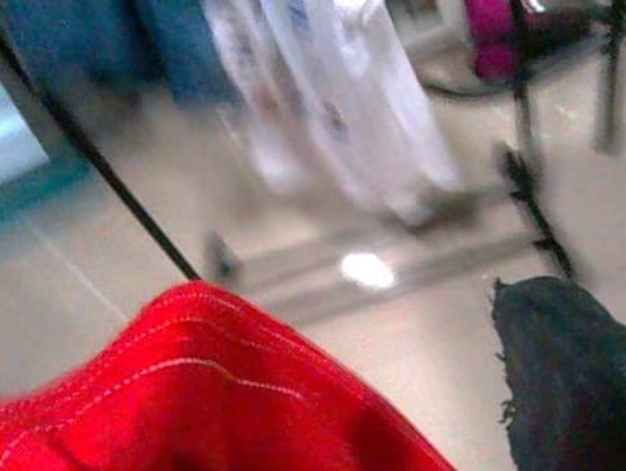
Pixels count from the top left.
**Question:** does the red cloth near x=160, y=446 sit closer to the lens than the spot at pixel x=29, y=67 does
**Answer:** yes

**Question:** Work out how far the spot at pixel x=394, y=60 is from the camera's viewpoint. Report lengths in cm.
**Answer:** 72.9 centimeters

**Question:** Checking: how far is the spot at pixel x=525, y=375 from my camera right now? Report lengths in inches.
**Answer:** 3.3 inches

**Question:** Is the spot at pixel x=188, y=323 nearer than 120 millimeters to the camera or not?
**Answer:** yes

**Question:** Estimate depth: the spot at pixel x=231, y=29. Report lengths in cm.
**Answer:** 73.0 centimeters

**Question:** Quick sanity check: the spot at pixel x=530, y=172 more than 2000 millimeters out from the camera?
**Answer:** no

